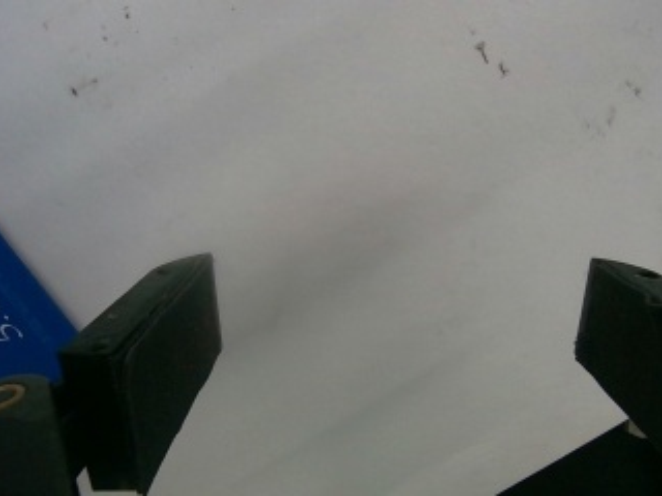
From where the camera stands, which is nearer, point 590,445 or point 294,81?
point 294,81

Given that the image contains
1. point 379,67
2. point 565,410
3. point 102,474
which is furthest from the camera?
point 565,410

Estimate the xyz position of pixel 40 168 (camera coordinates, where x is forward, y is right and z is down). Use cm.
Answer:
(16.4, -10.3, -2.8)

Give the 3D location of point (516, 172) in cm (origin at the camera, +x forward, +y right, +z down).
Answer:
(16.7, 7.0, -2.9)

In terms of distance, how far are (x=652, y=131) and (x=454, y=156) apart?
0.257 ft

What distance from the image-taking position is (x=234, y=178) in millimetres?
166

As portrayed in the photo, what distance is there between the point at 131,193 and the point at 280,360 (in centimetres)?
8.4

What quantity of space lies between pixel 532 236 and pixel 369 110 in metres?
0.080

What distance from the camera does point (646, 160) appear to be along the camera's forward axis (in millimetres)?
167

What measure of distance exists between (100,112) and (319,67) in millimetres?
79

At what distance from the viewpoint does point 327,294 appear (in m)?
0.173

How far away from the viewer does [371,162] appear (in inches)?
6.52

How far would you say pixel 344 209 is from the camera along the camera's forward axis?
0.552ft

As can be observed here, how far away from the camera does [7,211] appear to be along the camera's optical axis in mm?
166

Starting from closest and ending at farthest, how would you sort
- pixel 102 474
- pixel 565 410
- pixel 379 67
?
pixel 102 474 < pixel 379 67 < pixel 565 410

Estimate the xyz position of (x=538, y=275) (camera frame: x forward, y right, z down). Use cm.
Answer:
(17.4, 8.2, 1.1)

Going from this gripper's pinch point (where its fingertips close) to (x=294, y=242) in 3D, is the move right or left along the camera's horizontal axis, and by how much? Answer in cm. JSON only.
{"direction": "left", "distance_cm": 2.8}

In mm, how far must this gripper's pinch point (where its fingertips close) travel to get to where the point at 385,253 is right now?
59

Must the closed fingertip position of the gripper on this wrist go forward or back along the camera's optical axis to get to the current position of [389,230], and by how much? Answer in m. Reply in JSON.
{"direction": "forward", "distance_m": 0.057}

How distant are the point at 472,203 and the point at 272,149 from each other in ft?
0.255

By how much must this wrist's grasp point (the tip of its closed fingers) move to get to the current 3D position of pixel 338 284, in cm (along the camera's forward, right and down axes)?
(6.0, -1.2, 0.6)

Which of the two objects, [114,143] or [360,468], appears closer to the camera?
[114,143]

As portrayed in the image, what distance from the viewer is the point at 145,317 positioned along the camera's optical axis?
73 mm

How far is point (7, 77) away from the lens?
0.521 feet

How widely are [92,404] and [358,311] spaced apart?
0.119 metres

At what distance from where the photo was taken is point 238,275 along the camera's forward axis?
171mm

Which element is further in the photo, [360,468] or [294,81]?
[360,468]
